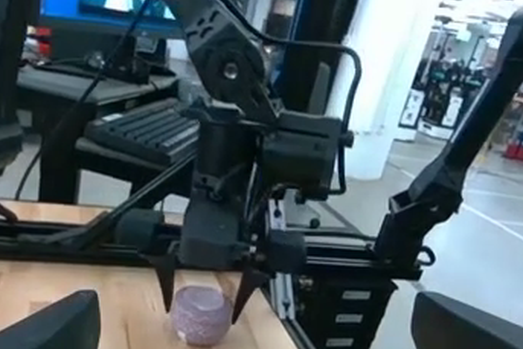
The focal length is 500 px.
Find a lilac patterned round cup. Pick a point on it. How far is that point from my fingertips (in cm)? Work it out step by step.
Where the fingertips would meet: at (260, 312), depth: about 11.0 cm
Lilac patterned round cup: at (202, 310), depth: about 48.6 cm
Ahead = object depth - fingertip depth = 48.6 - 11.0 = 37.6 cm
Right of the fingertips: about -2.3 cm
Down from the fingertips: about 6.4 cm
Distance = sqrt(ahead^2 + right^2 + down^2) = sqrt(37.6^2 + (-2.3)^2 + 6.4^2) = 38.2 cm
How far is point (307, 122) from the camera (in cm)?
44.4
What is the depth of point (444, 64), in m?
4.826
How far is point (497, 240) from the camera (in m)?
3.672
